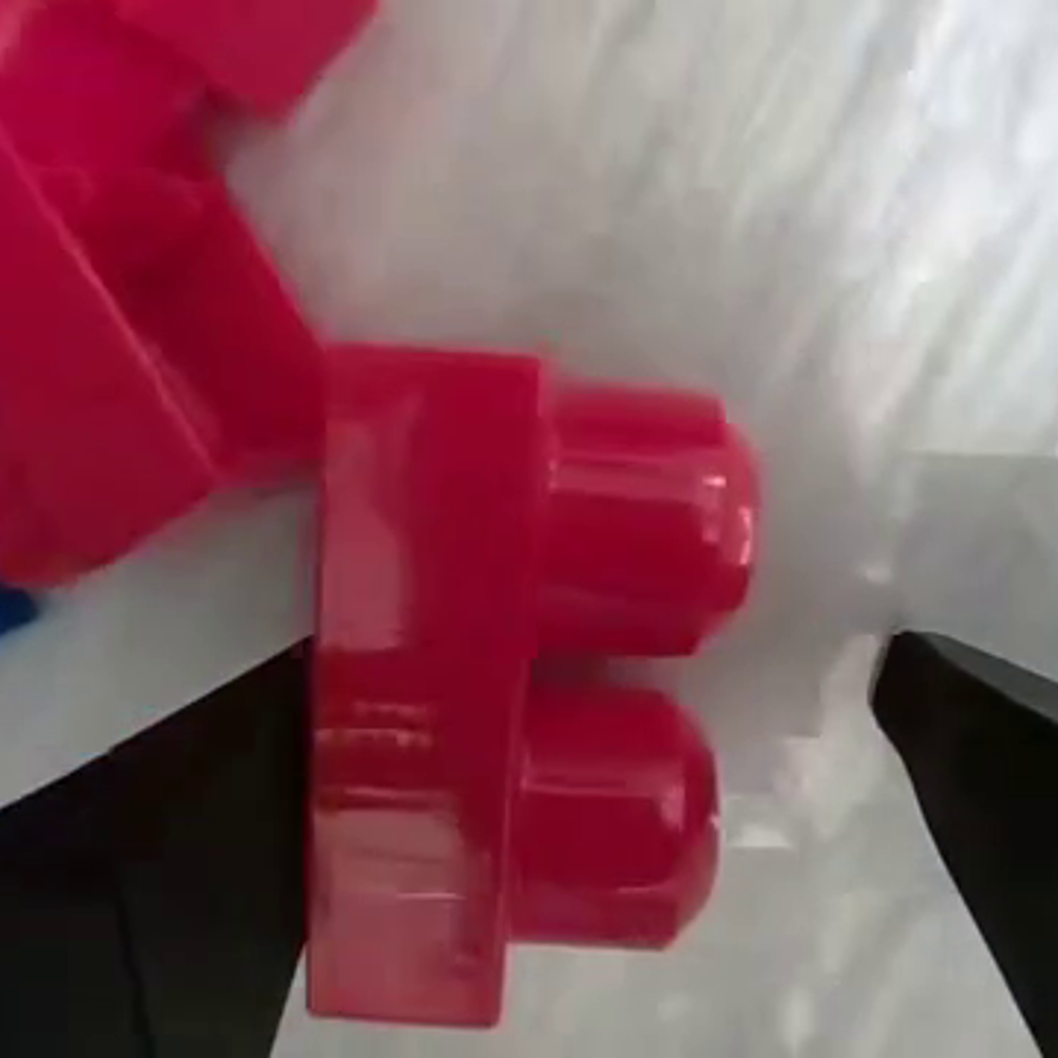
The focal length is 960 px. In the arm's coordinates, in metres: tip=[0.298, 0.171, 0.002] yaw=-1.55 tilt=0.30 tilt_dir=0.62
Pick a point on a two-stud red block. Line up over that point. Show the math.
Two-stud red block: pixel (524, 706)
Going straight down, the gripper lands at: (630, 692)
Error right in the image ≈ -0.007 m
Error up in the image ≈ 0.006 m
Image right, in the arm's axes = (cos(yaw), sin(yaw)) = (cos(-1.55), sin(-1.55)) = (0.021, -1.000)
Image up, in the arm's axes = (-sin(yaw), cos(yaw)) = (1.000, 0.021)
Move = error right · image right + error up · image up = -0.007 · (0.021, -1.000) + 0.006 · (1.000, 0.021) = (0.006, 0.007) m
Target = tip + move = (0.298, 0.171) + (0.006, 0.007) = (0.304, 0.178) m
Distance to move = √(0.006² + 0.007²) = 0.009 m
Lined up to begin with (within 0.02 m)? 0.009 < 0.02, so yes
